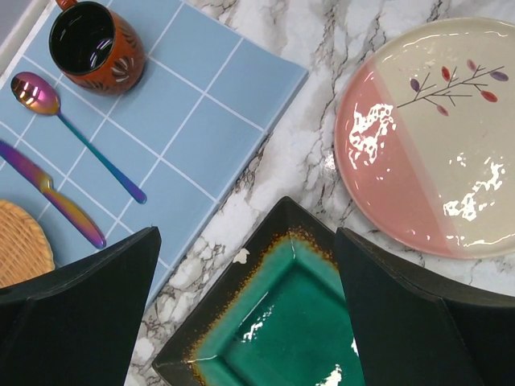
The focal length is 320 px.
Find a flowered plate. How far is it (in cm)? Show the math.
Position in the image: (424, 133)
Edges: (424, 25), (424, 251)
Size in the image = 251 - 25 = 226 px
Real size ≈ 20.3 cm
Distance from the camera = focal length × real size / size in the image = 320 × 20.3 / 226 = 28.7 cm
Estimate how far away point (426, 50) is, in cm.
28.3
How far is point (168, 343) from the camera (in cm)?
29.2
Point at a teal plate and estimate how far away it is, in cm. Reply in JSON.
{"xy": [270, 325], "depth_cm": 28.8}
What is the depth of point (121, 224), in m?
0.334
